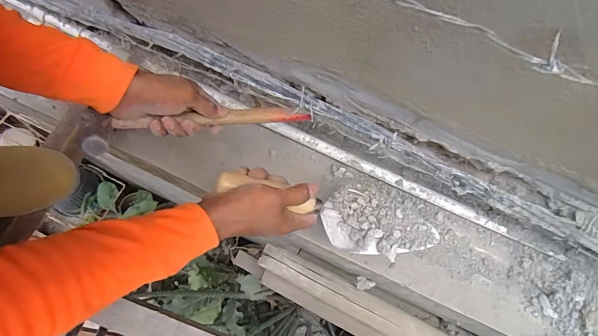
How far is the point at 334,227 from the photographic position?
52.5 centimetres

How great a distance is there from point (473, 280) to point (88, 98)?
595 millimetres

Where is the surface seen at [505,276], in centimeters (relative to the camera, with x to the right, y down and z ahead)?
(32.6, 17.0, 60.2)

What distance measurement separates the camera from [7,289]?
0.326 m

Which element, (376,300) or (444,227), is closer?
(444,227)

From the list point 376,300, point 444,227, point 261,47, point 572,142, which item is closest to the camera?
point 572,142

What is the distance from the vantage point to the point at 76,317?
0.351 m

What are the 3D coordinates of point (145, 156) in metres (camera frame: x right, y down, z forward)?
(-0.258, -0.019, 0.641)

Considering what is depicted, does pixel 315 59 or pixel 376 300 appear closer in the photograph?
pixel 315 59

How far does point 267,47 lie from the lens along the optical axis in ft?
1.624

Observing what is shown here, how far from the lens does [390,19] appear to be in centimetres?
35.4

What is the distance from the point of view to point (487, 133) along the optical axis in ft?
1.557

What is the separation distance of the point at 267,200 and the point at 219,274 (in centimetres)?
136.7

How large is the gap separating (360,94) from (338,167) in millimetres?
153

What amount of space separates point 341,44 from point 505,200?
29.4 centimetres

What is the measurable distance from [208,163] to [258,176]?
19.4 cm

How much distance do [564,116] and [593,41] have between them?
11.5 centimetres

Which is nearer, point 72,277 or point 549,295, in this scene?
point 72,277

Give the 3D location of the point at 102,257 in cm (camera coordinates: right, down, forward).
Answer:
(-18.8, 8.6, 36.5)

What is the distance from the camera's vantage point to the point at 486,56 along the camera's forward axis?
1.142 feet

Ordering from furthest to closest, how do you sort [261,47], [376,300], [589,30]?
[376,300], [261,47], [589,30]

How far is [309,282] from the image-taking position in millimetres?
710

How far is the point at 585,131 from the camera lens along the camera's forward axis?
1.284ft
